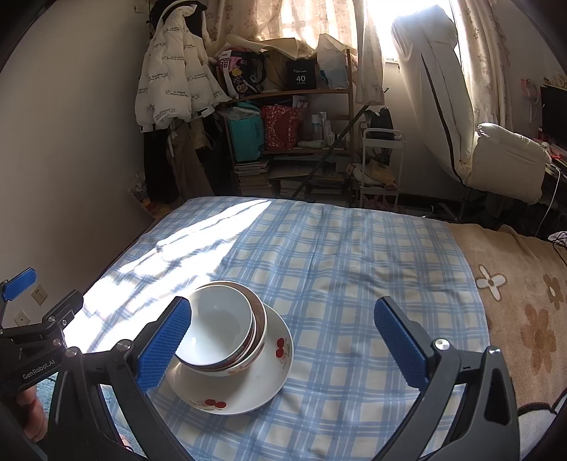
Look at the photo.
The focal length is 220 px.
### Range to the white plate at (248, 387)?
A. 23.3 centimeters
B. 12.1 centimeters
A.

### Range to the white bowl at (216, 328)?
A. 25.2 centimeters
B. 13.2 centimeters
A.

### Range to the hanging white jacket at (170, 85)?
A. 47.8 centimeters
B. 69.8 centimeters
B.

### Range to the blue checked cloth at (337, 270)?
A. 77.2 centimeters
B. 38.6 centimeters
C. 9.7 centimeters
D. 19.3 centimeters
B.

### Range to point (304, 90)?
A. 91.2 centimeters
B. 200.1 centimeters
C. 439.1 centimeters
A.

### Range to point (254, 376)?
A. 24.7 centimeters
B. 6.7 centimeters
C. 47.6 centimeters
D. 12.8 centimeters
A.

